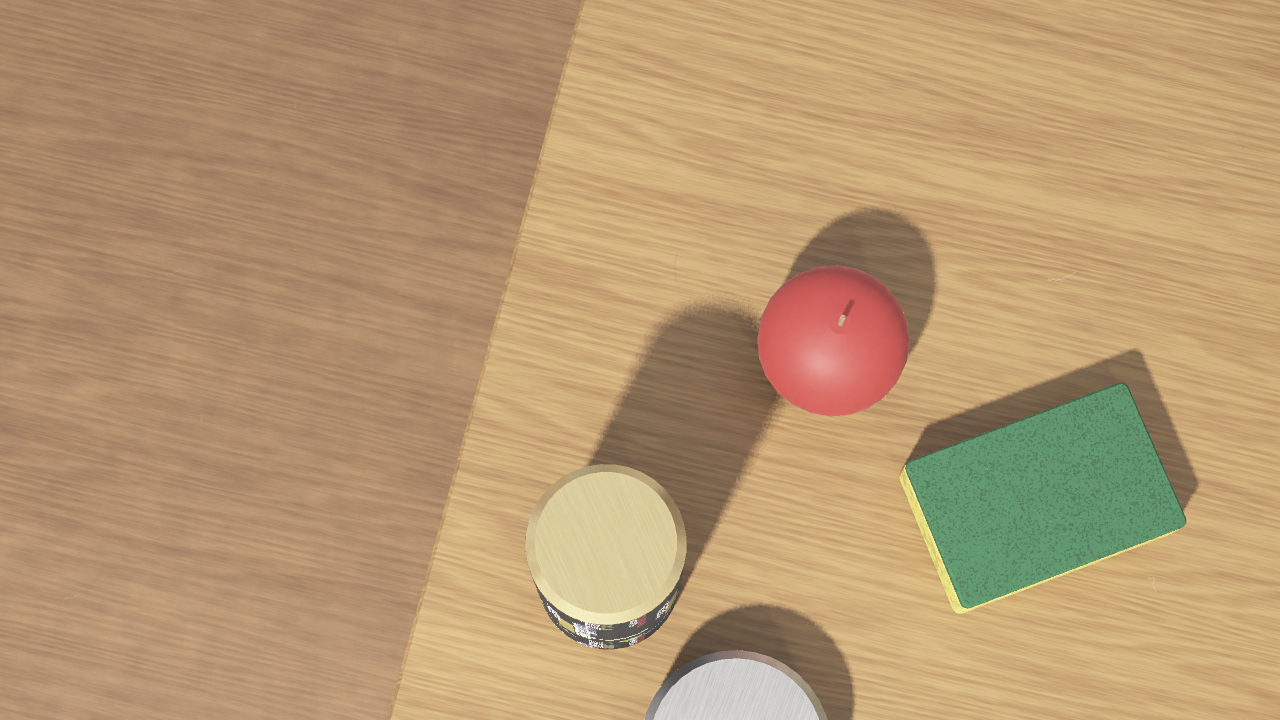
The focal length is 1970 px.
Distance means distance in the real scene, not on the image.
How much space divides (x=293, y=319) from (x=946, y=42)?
0.965m

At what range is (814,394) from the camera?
891mm

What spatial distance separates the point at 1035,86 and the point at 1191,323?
0.140 meters

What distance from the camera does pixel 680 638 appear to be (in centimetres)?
91.4

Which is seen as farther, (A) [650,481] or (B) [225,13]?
(B) [225,13]

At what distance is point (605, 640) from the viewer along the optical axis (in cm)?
86.5

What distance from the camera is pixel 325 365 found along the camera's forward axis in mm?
1805

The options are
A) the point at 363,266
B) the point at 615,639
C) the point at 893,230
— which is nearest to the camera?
the point at 615,639

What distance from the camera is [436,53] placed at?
1.877 metres

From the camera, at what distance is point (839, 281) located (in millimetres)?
892

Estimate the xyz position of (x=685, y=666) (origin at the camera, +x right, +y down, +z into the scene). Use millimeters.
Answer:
(20, 137, 879)

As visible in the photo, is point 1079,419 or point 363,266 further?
point 363,266

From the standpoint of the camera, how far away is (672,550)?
0.800 meters

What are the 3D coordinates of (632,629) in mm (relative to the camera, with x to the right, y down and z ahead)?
(-3, 114, 836)

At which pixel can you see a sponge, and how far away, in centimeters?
(1041, 497), 90.1 centimeters

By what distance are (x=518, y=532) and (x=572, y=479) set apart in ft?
0.410

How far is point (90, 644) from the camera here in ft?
5.727

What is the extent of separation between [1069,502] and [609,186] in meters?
0.267
